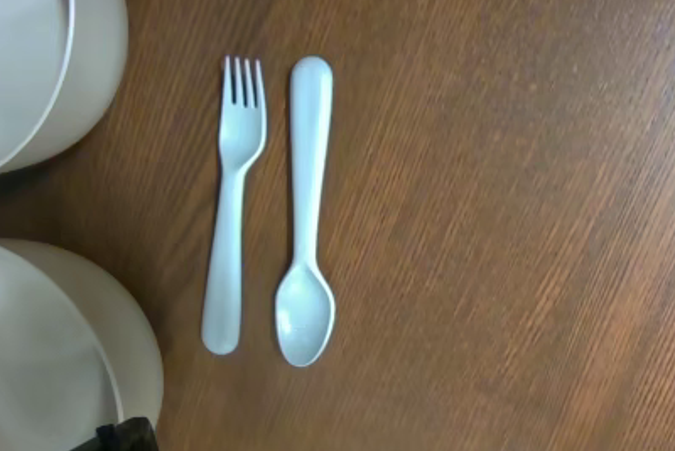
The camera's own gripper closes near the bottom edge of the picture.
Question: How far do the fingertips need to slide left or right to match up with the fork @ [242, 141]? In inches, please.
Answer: 3.8 in left, approximately.

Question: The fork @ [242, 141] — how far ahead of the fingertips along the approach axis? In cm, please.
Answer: That'd be 21.5 cm.

